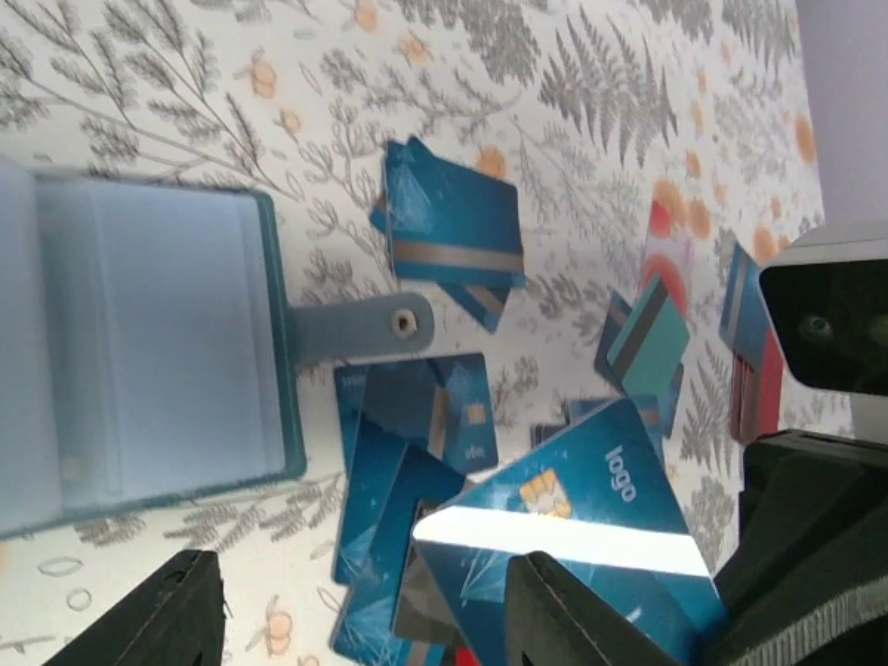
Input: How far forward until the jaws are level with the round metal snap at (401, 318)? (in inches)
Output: 5.3
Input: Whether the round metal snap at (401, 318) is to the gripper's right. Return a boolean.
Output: True
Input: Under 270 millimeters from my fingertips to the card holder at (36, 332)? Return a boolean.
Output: True
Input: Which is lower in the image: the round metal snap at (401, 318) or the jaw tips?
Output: The jaw tips
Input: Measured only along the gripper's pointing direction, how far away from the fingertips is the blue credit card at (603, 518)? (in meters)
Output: 0.036
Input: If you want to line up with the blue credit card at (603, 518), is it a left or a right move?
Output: right
